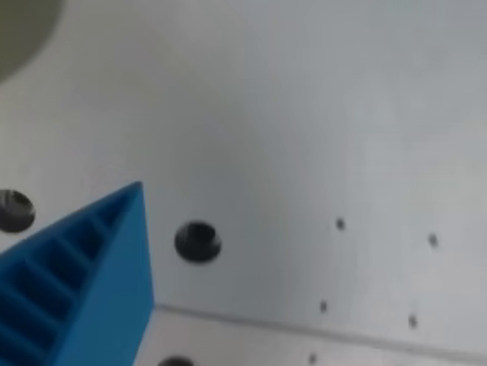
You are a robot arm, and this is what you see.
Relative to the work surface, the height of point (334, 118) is 0 mm.
